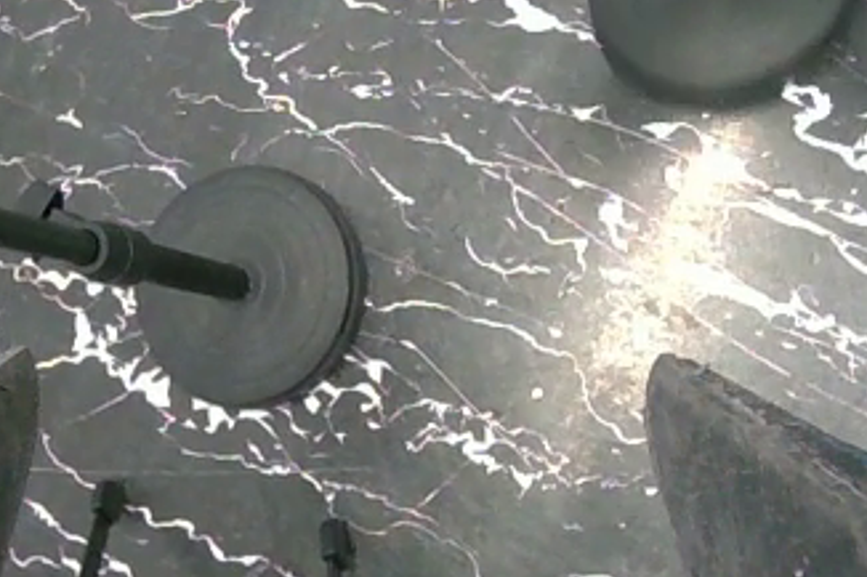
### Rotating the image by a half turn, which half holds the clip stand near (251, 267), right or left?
right

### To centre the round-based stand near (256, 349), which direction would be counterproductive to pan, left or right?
right

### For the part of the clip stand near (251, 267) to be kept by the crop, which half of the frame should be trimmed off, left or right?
right

